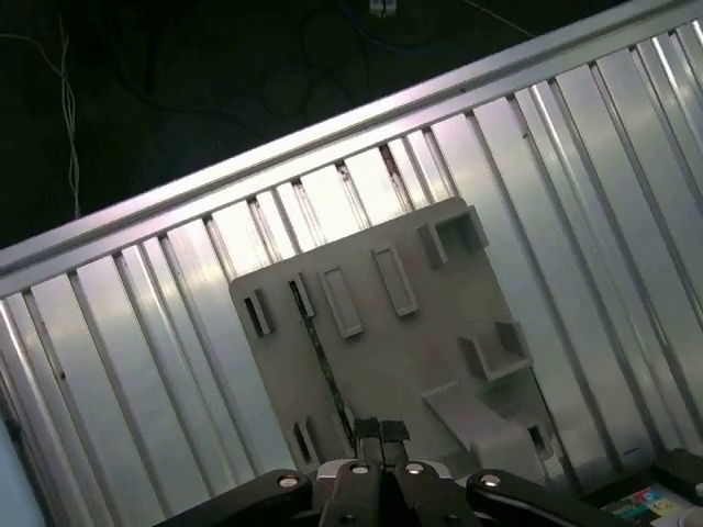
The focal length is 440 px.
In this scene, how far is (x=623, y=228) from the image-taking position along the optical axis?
370mm

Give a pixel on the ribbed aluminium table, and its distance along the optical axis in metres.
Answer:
(133, 352), 0.354 metres

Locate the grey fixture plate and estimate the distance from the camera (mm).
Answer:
(385, 368), 352 mm

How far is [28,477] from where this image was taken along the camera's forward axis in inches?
12.75

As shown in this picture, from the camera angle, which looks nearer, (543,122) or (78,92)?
(543,122)

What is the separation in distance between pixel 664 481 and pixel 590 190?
0.24 meters

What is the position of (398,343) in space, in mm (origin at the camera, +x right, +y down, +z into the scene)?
(39, 59, 353)

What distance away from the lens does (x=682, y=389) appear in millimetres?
370

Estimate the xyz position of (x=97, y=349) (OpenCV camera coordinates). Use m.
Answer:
(-0.207, 0.066, 0.354)

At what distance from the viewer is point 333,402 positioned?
0.35 meters

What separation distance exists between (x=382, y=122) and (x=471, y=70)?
0.291 ft

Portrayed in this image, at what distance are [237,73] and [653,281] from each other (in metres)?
1.11

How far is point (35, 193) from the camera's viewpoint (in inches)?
44.97

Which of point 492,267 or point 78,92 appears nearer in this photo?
point 492,267

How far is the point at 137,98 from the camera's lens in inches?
45.56

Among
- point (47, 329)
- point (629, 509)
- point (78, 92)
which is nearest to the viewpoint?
point (629, 509)

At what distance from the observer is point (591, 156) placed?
0.37m

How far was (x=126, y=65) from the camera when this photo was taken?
45.68 inches

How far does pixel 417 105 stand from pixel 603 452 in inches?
13.11
